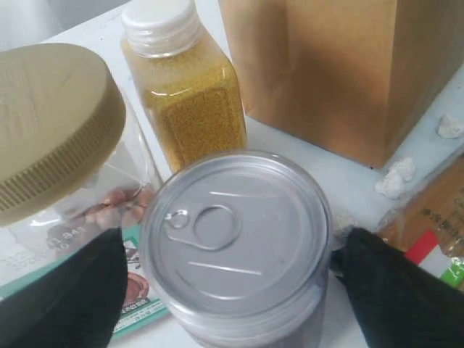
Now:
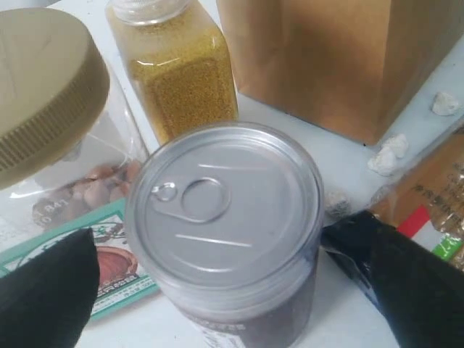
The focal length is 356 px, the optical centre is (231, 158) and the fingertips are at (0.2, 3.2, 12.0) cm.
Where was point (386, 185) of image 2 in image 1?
[393, 209]
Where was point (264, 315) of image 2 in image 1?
[275, 342]
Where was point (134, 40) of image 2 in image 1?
[148, 72]
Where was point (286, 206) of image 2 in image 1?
[295, 233]
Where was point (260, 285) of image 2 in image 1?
[271, 313]
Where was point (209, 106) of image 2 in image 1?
[219, 132]
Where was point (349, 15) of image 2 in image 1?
[354, 46]
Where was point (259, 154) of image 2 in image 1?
[268, 182]
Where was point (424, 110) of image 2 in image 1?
[430, 133]
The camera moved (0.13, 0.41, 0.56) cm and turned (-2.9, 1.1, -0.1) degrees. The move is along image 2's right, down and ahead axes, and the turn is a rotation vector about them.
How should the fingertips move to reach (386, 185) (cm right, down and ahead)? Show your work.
Same point in image 1: (393, 209)
Lens distortion: small
Without the rotation = (393, 209) rotated by (2.9, -1.1, 0.1) degrees = (384, 191)
Parallax in y = 191 - 185 = 6 px, too small to triangulate
Depth by eye ≈ 24.8 cm
Right of the camera = (x - centre x) * depth / focal length = (386 - 231) * 24.8 / 356 = 10.8 cm
Down from the camera = (y - centre y) * depth / focal length = (185 - 158) * 24.8 / 356 = 1.9 cm
From the fingertips = (right, down, depth) - fingertips = (10.8, 1.9, 24.8) - (0.2, 3.2, 12.0) = (10.6, -1.3, 12.8) cm
Would the fingertips close on that exact spot? no
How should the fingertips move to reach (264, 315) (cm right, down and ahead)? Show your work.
Same point in image 1: (275, 342)
Lens distortion: small
Without the rotation = (275, 342) rotated by (2.9, -1.1, 0.1) degrees = (267, 319)
Parallax in y = 319 - 315 = 4 px, too small to triangulate
Depth by eye ≈ 13.1 cm
Right of the camera = (x - centre x) * depth / focal length = (264 - 231) * 13.1 / 356 = 1.2 cm
Down from the camera = (y - centre y) * depth / focal length = (315 - 158) * 13.1 / 356 = 5.8 cm
From the fingertips = (right, down, depth) - fingertips = (1.2, 5.8, 13.1) - (0.2, 3.2, 12.0) = (1.0, 2.6, 1.1) cm
Would the fingertips close on that exact spot? no
